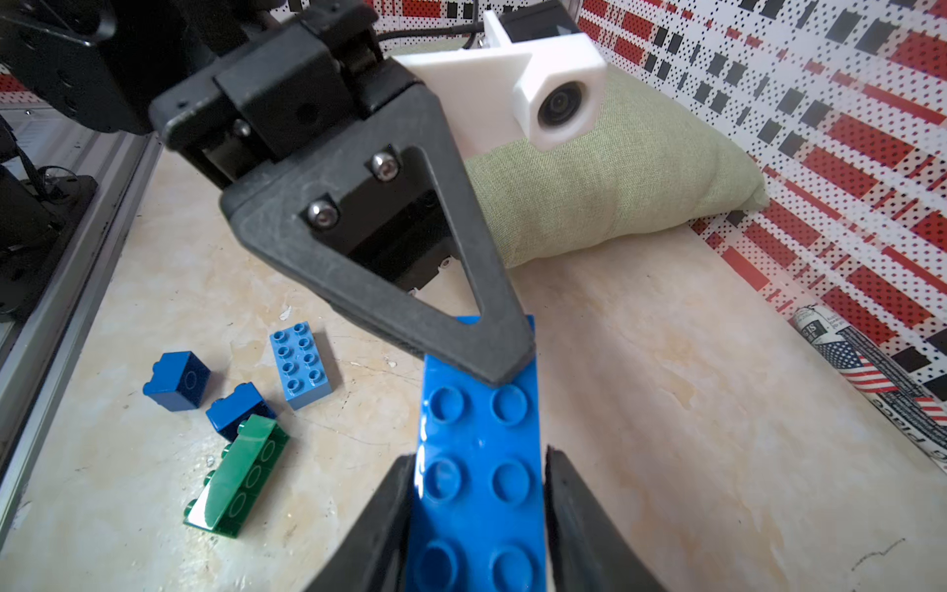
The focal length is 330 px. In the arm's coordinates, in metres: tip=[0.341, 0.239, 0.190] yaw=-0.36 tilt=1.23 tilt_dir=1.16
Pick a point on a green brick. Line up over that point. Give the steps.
Green brick: at (238, 481)
Where the gripper would land: (478, 480)
Offset right in the picture ≈ -0.135 m
Offset up in the picture ≈ 0.035 m
Picture right, in the arm's axes = (cos(yaw), sin(yaw)) = (cos(-0.36), sin(-0.36)) = (0.936, -0.352)
Picture up, in the arm's axes = (-sin(yaw), cos(yaw)) = (0.352, 0.936)
Move = offset right × picture right + offset up × picture up = -0.135 × (0.936, -0.352) + 0.035 × (0.352, 0.936) = (-0.114, 0.080) m
New position = tip + move = (0.341, 0.239) + (-0.114, 0.080) = (0.227, 0.319) m
Distance to move = √((-0.114)² + 0.080²) = 0.139 m
Lined up before moving (within 0.02 m)? 0.139 ≥ 0.02, so no
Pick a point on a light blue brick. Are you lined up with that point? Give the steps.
Light blue brick: at (303, 364)
Where the gripper would land: (478, 480)
Offset right in the picture ≈ -0.127 m
Offset up in the picture ≈ 0.121 m
Picture right, in the arm's axes = (cos(yaw), sin(yaw)) = (cos(-0.36), sin(-0.36)) = (0.936, -0.352)
Picture up, in the arm's axes = (-sin(yaw), cos(yaw)) = (0.352, 0.936)
Move = offset right × picture right + offset up × picture up = -0.127 × (0.936, -0.352) + 0.121 × (0.352, 0.936) = (-0.076, 0.158) m
New position = tip + move = (0.341, 0.239) + (-0.076, 0.158) = (0.265, 0.397) m
Distance to move = √((-0.076)² + 0.158²) = 0.175 m
Lined up (within 0.02 m)? 0.175 ≥ 0.02, so no
